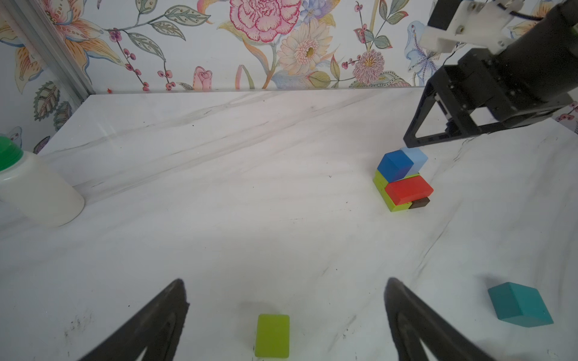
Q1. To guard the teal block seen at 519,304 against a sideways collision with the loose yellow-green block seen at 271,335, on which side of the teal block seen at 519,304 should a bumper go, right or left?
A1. left

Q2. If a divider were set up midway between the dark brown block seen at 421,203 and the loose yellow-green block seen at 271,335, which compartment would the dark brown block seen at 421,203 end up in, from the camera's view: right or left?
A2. right

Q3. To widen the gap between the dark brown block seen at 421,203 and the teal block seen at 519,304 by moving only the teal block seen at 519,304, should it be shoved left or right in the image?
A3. right

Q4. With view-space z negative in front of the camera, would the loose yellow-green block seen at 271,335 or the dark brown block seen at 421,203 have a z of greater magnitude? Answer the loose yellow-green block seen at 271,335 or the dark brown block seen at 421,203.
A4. the dark brown block

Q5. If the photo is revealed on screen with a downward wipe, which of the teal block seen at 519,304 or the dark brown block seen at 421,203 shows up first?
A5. the dark brown block

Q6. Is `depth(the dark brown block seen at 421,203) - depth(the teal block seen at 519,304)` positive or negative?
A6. positive

